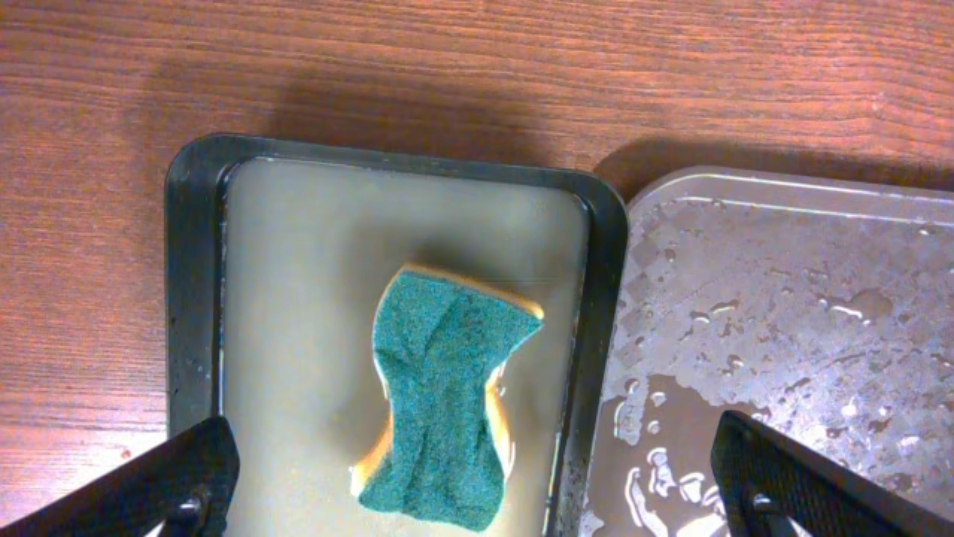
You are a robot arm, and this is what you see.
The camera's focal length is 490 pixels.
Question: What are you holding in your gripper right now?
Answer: Nothing; the gripper's jaws are open and empty.

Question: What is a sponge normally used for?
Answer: It is used for wiping and scrubbing things clean, such as dishes or surfaces.

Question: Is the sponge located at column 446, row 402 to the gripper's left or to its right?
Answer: The answer is left.

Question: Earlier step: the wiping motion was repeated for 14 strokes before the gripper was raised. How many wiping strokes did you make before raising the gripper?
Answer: 14 strokes

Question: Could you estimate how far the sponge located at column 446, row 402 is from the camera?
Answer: Looks like 0.218 m.

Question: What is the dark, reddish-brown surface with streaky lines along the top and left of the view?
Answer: A wooden tabletop

